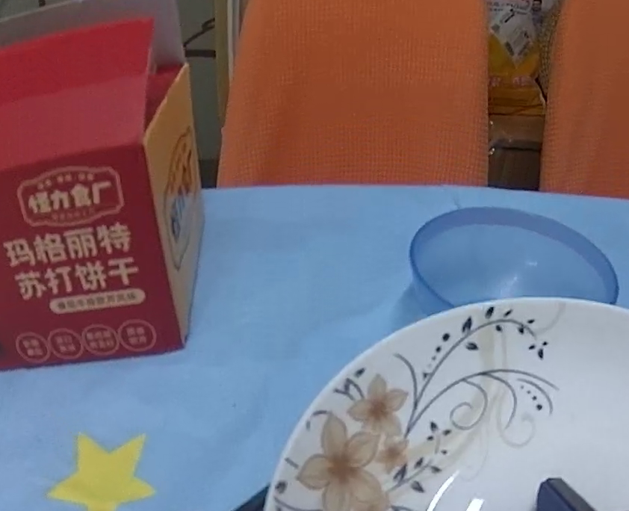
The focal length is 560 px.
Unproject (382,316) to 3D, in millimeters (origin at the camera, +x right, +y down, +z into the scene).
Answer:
(34, 31, 280)

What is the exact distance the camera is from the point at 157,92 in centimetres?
25.9

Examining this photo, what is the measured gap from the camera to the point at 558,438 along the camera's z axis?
155 millimetres

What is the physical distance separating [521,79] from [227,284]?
98.6 centimetres

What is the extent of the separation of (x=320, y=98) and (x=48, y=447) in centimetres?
62.7

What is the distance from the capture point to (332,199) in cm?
38.0

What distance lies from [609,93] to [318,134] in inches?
17.37

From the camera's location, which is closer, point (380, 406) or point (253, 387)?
point (380, 406)

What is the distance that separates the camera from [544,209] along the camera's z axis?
368mm

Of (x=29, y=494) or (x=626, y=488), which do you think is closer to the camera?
(x=626, y=488)

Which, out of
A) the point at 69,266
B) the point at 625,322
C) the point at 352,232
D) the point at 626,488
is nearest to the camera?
the point at 626,488

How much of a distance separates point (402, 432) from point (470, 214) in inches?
6.38

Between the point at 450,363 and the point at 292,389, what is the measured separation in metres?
0.098

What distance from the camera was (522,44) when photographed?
105.3 centimetres

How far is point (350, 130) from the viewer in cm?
76.6

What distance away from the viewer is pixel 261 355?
0.261m

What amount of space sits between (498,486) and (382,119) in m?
0.658

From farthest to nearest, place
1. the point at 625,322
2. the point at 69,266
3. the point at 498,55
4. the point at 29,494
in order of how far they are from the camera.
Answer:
the point at 498,55, the point at 69,266, the point at 29,494, the point at 625,322

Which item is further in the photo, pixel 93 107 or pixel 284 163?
pixel 284 163

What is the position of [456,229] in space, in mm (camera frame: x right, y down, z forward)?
(73, -14, 283)

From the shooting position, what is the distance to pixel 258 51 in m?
0.749

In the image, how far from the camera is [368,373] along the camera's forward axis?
0.518ft

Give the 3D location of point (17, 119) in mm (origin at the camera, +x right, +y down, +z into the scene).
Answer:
(-127, -61, 207)
